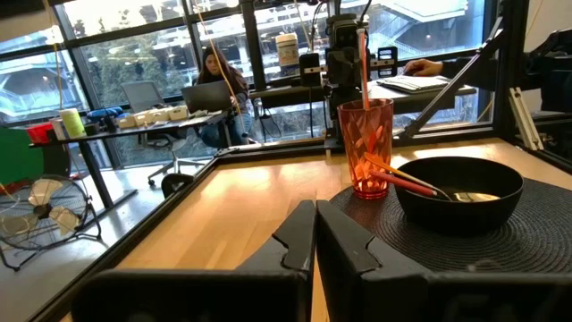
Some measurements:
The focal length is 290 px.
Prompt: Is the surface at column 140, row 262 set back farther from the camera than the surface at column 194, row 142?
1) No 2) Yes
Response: 1

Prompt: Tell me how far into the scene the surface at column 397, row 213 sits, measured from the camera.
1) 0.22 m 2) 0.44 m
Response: 2

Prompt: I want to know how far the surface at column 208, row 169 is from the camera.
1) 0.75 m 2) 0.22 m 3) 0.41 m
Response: 1

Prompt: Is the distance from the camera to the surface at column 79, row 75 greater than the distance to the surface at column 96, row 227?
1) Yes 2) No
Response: 1

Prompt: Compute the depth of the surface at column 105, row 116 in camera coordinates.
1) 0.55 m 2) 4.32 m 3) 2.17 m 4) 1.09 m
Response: 3

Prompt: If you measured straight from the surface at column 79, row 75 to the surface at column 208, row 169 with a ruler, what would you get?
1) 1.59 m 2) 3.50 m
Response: 2

